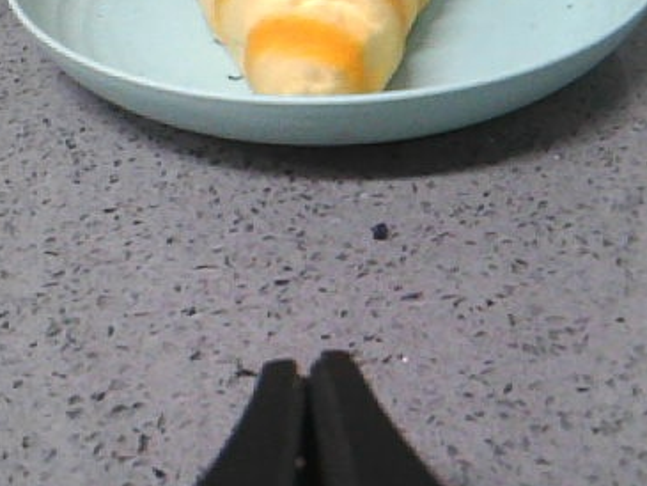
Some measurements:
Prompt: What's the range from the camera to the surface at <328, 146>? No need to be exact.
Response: It's about 23 centimetres away.

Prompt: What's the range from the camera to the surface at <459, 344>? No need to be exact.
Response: It's about 18 centimetres away.

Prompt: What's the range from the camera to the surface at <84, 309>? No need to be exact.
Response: It's about 19 centimetres away.

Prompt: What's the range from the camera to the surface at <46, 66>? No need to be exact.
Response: It's about 27 centimetres away.

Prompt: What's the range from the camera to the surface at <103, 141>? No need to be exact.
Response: It's about 23 centimetres away.

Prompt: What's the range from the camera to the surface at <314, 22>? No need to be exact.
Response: It's about 22 centimetres away.

